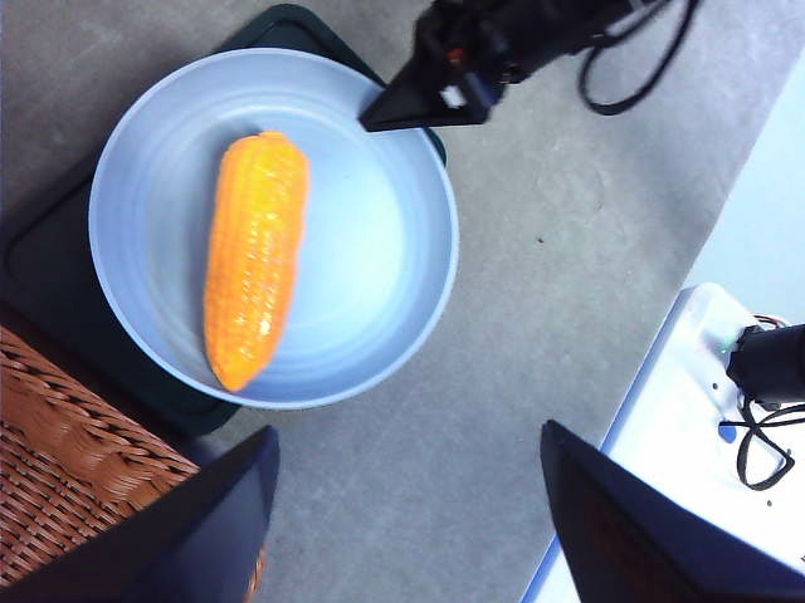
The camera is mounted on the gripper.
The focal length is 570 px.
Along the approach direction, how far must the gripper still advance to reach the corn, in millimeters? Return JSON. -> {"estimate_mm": 194}
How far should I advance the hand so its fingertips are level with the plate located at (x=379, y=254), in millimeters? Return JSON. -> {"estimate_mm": 256}
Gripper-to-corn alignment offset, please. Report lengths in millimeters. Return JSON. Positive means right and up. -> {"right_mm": -82, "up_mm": 6}
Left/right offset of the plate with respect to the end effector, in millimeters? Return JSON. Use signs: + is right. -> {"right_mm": -23}
